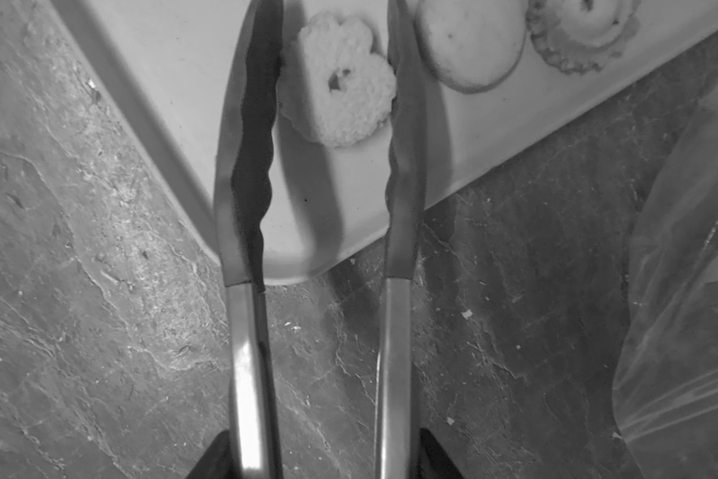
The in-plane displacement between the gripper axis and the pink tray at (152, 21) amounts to 6 centimeters to the left and 10 centimeters up.
